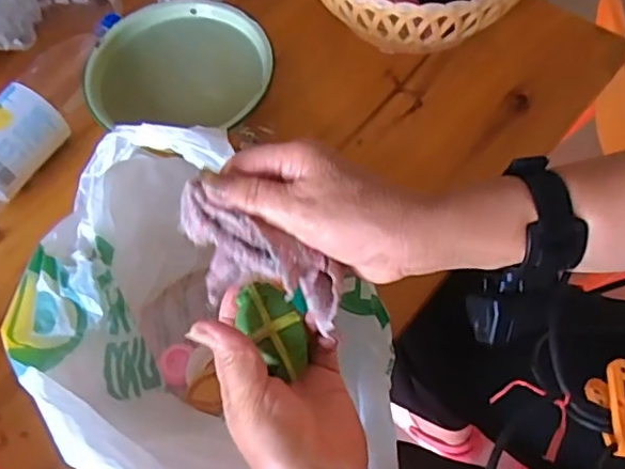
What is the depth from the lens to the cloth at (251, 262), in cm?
35.0
